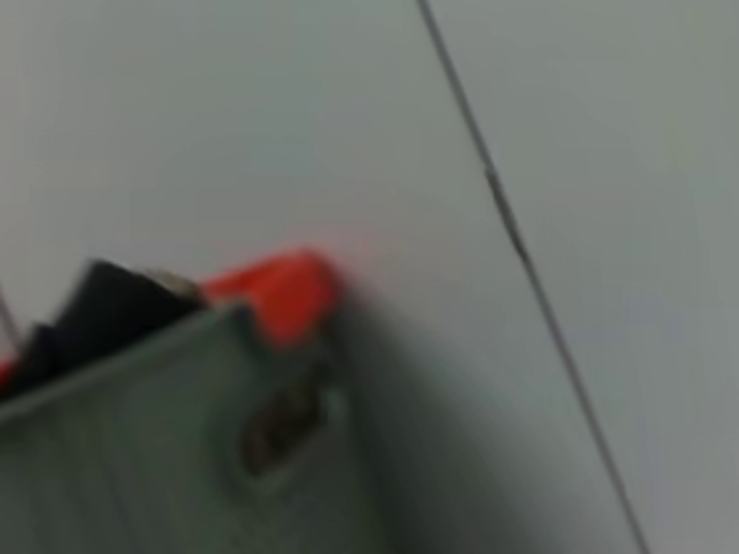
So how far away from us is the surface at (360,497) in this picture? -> The surface at (360,497) appears at a camera distance of 662 mm.
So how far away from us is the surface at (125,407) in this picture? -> The surface at (125,407) appears at a camera distance of 511 mm.
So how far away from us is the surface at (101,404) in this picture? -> The surface at (101,404) appears at a camera distance of 504 mm.
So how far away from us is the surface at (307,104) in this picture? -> The surface at (307,104) appears at a camera distance of 671 mm.
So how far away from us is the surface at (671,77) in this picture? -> The surface at (671,77) appears at a camera distance of 539 mm.
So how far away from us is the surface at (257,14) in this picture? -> The surface at (257,14) appears at a camera distance of 674 mm.
